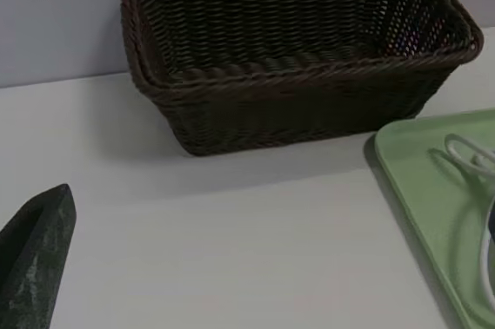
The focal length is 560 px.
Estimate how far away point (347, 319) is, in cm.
40.3
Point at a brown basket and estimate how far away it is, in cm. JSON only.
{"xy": [290, 50], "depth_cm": 61.5}
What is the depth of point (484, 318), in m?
0.40
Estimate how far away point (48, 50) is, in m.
0.60
